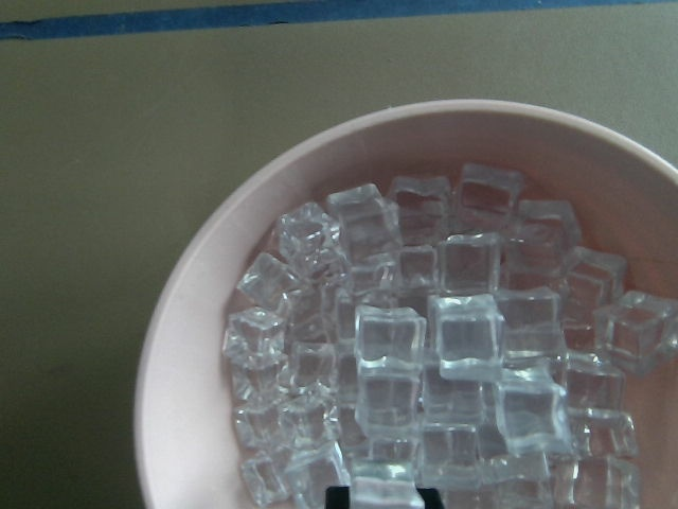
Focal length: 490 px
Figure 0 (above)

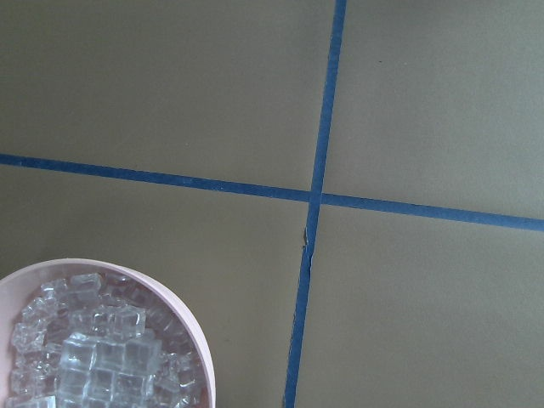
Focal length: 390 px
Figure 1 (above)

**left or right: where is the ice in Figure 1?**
left

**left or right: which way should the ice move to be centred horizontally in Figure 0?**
left

